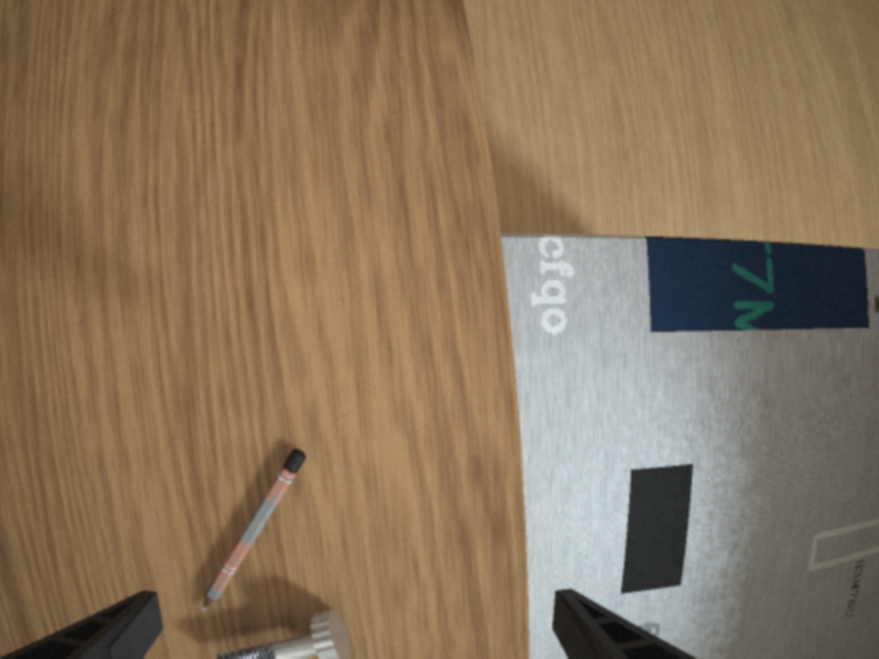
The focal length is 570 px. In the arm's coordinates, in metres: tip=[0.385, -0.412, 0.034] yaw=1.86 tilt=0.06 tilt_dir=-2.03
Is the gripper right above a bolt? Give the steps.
Bolt: pixel (317, 643)
Going straight down, the gripper lands at: (380, 494)
Offset right in the image ≈ -0.027 m
Offset up in the image ≈ -0.063 m
Image right, in the arm's axes = (cos(yaw), sin(yaw)) = (cos(1.86), sin(1.86)) = (-0.285, 0.958)
Image up, in the arm's axes = (-sin(yaw), cos(yaw)) = (-0.958, -0.285)
Move = offset right · image right + offset up · image up = -0.027 · (-0.285, 0.958) + (-0.063) · (-0.958, -0.285) = (0.068, -0.008) m
Target = tip + move = (0.385, -0.412) + (0.068, -0.008) = (0.453, -0.420) m
Length of the move = √(0.068² + (-0.008)²) = 0.068 m
Lined up (within 0.02 m)? 0.068 ≥ 0.02, so no
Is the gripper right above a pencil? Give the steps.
Pencil: pixel (254, 526)
Going straight down, the gripper lands at: (380, 494)
Offset right in the image ≈ -0.057 m
Offset up in the image ≈ -0.014 m
Image right, in the arm's axes = (cos(yaw), sin(yaw)) = (cos(1.86), sin(1.86)) = (-0.285, 0.958)
Image up, in the arm's axes = (-sin(yaw), cos(yaw)) = (-0.958, -0.285)
Move = offset right · image right + offset up · image up = -0.057 · (-0.285, 0.958) + (-0.014) · (-0.958, -0.285) = (0.030, -0.051) m
Target = tip + move = (0.385, -0.412) + (0.030, -0.051) = (0.415, -0.463) m
Length of the move = √(0.030² + (-0.051)²) = 0.059 m
Lined up (within 0.02 m)? 0.059 ≥ 0.02, so no
